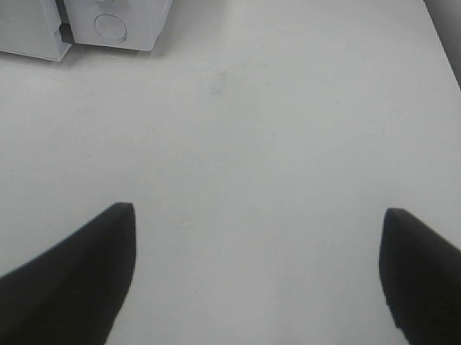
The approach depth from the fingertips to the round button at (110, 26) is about 0.395 m.
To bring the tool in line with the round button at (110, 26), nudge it left.
